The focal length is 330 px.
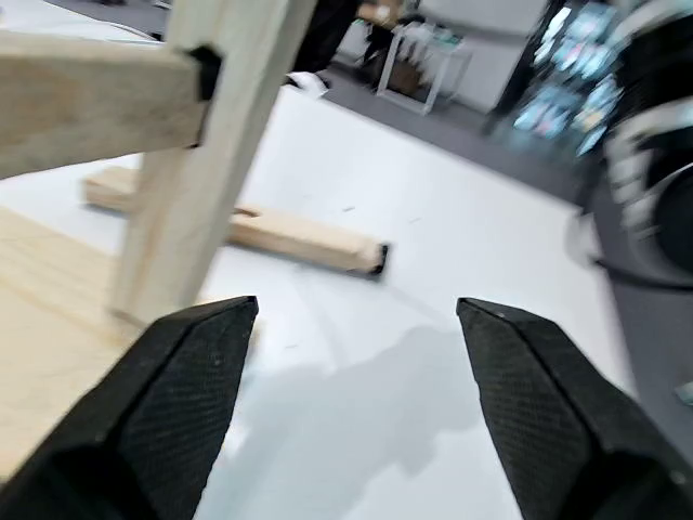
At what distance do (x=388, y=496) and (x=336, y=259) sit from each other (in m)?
0.175

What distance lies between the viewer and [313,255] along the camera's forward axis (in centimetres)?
27.8

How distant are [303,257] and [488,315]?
0.215 m

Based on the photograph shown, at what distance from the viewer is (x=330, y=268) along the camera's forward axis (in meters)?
0.281

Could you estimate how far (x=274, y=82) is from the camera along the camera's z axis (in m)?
0.123

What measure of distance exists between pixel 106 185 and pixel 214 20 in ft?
0.645

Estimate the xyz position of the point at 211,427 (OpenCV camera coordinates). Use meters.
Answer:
(-0.031, 0.031, 0.072)

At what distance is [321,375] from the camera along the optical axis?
0.206 meters

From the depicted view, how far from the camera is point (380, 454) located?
180mm

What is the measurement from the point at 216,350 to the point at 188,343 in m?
0.011

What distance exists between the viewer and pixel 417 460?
0.596 ft

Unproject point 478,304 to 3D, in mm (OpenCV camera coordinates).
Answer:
(34, 6, 90)

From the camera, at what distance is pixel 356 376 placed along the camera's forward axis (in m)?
0.212

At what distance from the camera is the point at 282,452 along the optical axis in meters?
0.167

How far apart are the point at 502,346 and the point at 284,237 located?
0.224 m

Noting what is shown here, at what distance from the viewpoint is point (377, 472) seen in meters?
0.172

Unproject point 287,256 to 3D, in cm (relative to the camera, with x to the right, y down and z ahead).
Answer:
(-5.6, -2.3, 27.8)

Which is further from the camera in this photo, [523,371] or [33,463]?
[523,371]
